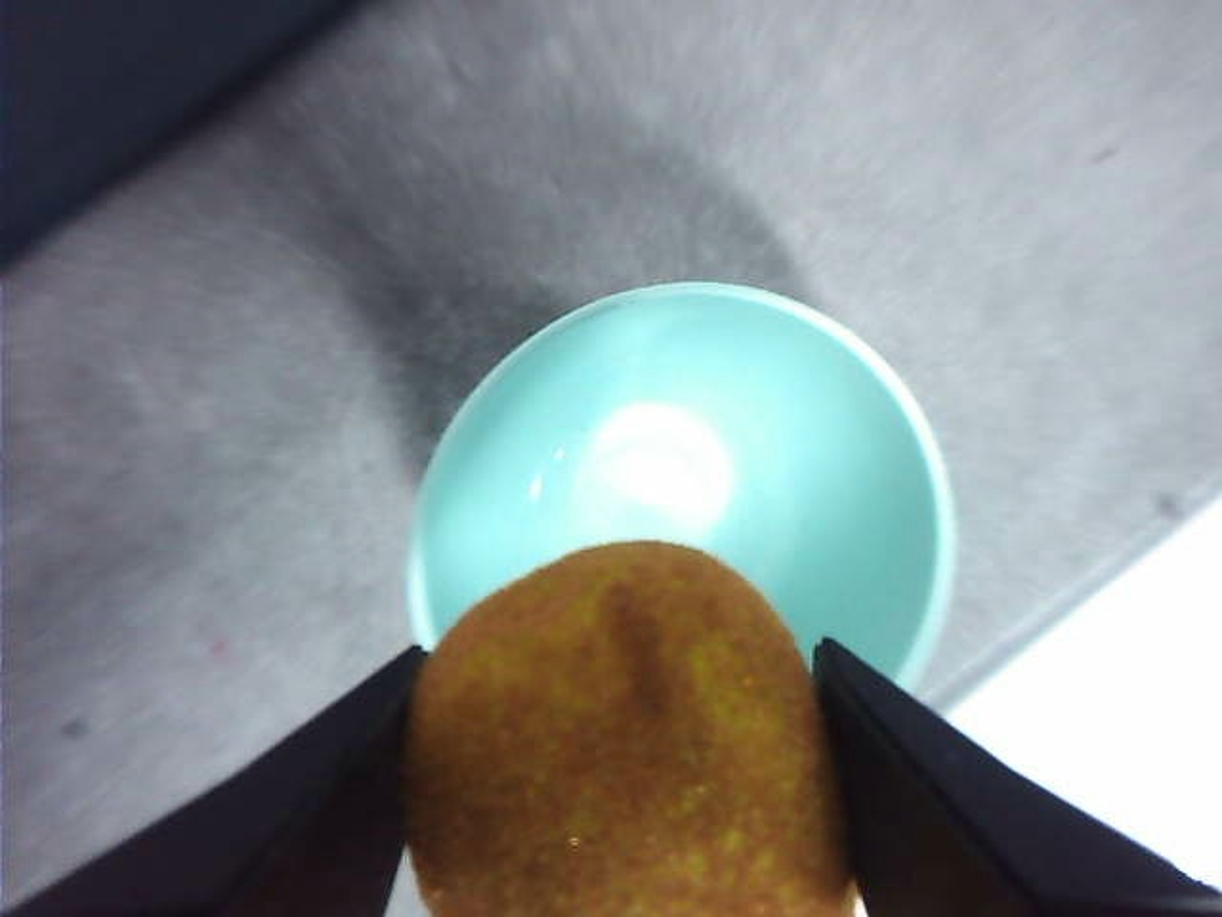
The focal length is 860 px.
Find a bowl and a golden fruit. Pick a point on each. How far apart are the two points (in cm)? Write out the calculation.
Bowl: pixel (667, 461), depth ~ 23.9 cm
Golden fruit: pixel (623, 736), depth ~ 9.2 cm
Gap across the image ~ 3.1 cm
Depth gap = 23.9 - 9.2 = 14.7 cm
Distance = sqrt(gap across the image**2 + depth gap**2) = sqrt(3.1**2 + 14.7**2) = 15.0 cm
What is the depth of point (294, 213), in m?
0.220
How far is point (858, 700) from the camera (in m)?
0.102
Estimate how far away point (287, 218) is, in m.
0.220
